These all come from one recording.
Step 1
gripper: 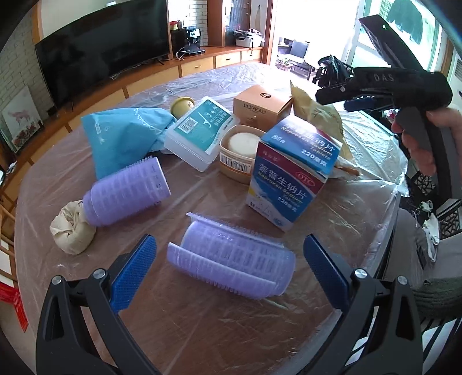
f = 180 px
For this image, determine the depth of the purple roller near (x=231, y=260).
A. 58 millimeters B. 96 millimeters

B. 96 millimeters

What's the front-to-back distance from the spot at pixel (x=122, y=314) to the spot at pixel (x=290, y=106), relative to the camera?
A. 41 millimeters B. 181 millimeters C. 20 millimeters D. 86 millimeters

D. 86 millimeters

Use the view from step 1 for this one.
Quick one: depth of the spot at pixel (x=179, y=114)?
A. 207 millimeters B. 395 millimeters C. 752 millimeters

A. 207 millimeters

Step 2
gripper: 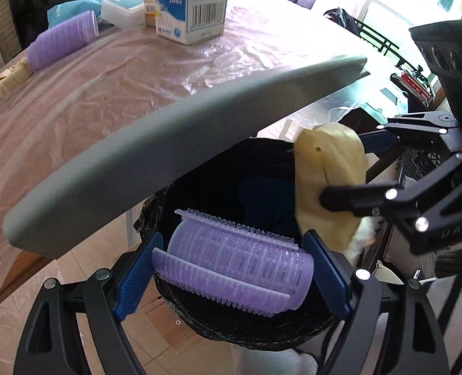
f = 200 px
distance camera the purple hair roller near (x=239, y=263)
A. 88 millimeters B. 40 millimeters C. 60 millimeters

A. 88 millimeters

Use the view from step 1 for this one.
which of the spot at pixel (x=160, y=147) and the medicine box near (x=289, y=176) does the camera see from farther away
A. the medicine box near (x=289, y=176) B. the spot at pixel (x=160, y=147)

B. the spot at pixel (x=160, y=147)

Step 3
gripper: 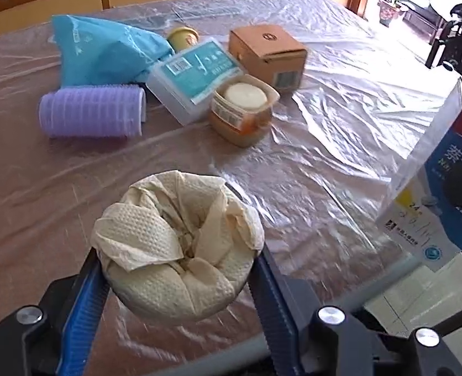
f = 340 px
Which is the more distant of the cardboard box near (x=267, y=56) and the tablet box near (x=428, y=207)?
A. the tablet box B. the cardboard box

B. the cardboard box

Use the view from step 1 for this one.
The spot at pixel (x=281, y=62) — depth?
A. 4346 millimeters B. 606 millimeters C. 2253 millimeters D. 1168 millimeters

C. 2253 millimeters

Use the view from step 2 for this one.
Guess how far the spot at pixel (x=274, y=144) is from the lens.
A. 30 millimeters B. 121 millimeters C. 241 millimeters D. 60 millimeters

C. 241 millimeters

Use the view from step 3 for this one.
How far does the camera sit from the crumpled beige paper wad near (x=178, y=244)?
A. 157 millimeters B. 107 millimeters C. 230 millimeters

B. 107 millimeters

